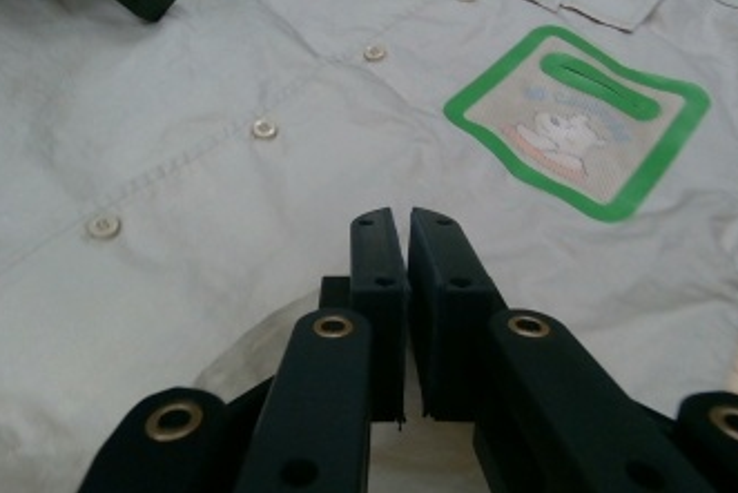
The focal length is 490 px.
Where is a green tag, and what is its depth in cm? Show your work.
Pixel: (587, 123)
Edges: (487, 69), (669, 164)
Size in the image = sqrt((669 - 487)^2 + (164 - 69)^2) = 205 px
True size ≈ 9.3 cm
Distance = focal length * true size / size in the image = 490 * 9.3 / 205 = 22.2 cm
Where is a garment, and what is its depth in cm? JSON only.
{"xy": [68, 112], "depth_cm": 21.9}
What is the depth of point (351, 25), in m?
0.261
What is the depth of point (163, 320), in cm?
16.4
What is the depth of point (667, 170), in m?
0.208
